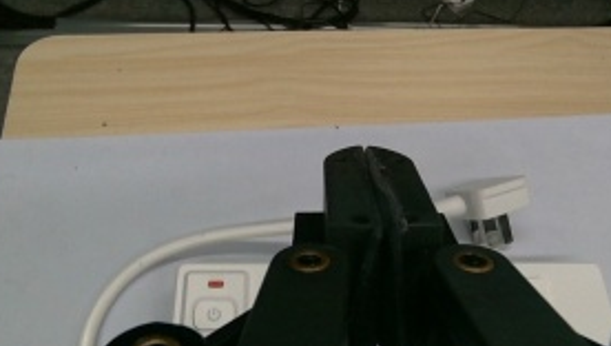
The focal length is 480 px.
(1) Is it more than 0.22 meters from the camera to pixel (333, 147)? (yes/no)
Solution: Yes
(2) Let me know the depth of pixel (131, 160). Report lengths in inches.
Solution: The camera sees pixel (131, 160) at a depth of 10.9 inches.
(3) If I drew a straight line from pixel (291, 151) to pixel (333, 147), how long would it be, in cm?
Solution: The actual distance between pixel (291, 151) and pixel (333, 147) is close to 2.6 centimeters.
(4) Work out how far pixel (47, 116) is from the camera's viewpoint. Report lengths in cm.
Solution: The camera sees pixel (47, 116) at a depth of 31.1 centimeters.
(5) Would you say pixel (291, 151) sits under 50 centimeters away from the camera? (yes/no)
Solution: Yes
